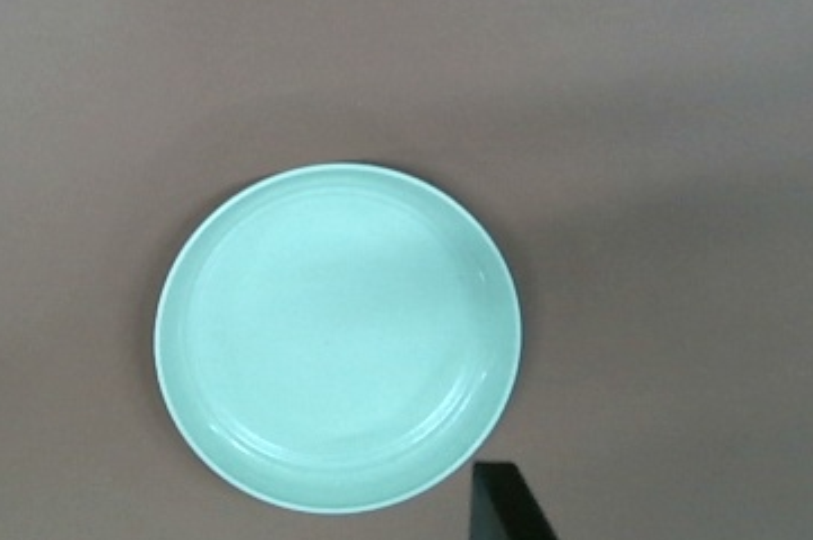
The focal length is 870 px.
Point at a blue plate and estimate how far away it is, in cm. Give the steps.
Location: (336, 322)
Opposite edges: (156, 338), (519, 338)
Span in pixels = 519 - 156 = 363 px
Real span ≈ 19.6 cm
Distance from the camera = focal length · real span / span in pixels = 870 · 19.6 / 363 = 47.0 cm
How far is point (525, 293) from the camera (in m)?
0.49
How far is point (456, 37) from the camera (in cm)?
46.9
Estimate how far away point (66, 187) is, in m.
0.48
